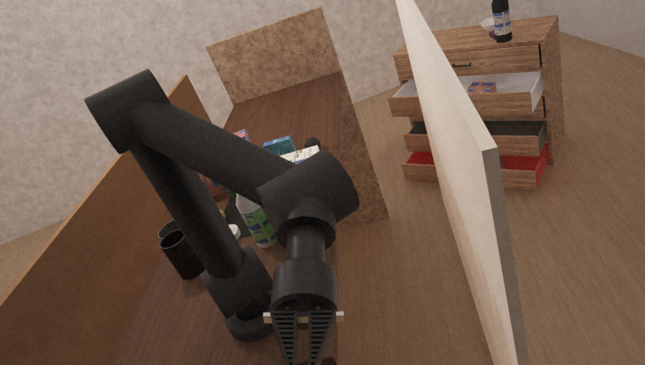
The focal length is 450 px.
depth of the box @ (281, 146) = 153 cm.
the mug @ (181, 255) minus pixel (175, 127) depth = 43 cm.
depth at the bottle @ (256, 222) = 114 cm.
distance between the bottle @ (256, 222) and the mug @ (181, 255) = 21 cm.
